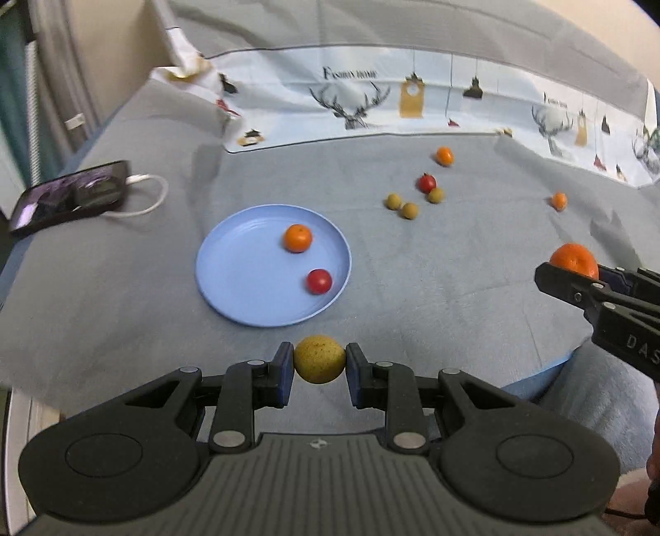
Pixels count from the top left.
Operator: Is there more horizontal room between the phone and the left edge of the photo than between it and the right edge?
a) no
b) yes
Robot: a
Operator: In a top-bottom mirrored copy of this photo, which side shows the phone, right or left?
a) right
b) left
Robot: b
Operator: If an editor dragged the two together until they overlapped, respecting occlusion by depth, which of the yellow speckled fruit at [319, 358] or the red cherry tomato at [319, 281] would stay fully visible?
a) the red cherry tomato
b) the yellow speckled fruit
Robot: b
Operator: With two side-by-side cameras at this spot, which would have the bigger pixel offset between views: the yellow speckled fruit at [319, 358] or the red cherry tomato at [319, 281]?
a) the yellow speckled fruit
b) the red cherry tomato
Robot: a
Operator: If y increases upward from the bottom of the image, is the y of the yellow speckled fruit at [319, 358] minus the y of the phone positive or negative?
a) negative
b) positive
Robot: a
